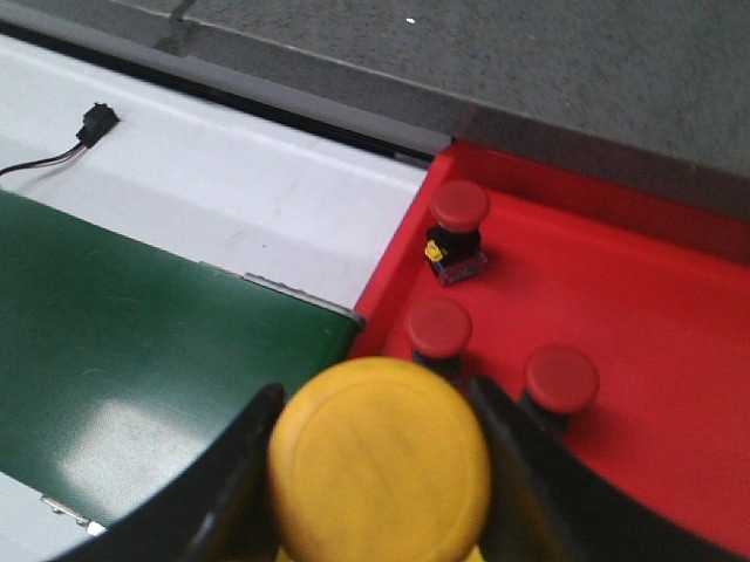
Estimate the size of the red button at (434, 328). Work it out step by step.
Real size ≈ 3.5 cm
Edges: (410, 341), (467, 313)
Size in pixels = sqrt((467 - 410)^2 + (341 - 313)^2) = 64 px
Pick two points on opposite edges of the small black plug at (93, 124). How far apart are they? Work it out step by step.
Real size ≈ 3.8 cm
Edges: (80, 139), (110, 108)
Size in pixels = sqrt((110 - 80)^2 + (139 - 108)^2) = 43 px
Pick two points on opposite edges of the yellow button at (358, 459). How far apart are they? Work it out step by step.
Real size ≈ 3.4 cm
Edges: (270, 459), (488, 459)
Size in pixels = 488 - 270 = 218 px
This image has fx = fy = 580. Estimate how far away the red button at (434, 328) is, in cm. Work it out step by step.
Distance = focal length * real size / size in pixels = 580 * 3.5 / 64 = 31.7 cm
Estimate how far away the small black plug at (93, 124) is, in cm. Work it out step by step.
Distance = focal length * real size / size in pixels = 580 * 3.8 / 43 = 51.3 cm
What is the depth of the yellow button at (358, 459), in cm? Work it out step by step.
Distance = focal length * real size / size in pixels = 580 * 3.4 / 218 = 9.0 cm
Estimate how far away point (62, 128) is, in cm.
52.5
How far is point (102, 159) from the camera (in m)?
0.502
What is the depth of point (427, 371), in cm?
9.7
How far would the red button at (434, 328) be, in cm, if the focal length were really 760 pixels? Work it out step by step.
Distance = focal length * real size / size in pixels = 760 * 3.5 / 64 = 41.6 cm
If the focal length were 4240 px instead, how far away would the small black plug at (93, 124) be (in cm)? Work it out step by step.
Distance = focal length * real size / size in pixels = 4240 * 3.8 / 43 = 374.7 cm
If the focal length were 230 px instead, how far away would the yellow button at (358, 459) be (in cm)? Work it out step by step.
Distance = focal length * real size / size in pixels = 230 * 3.4 / 218 = 3.6 cm
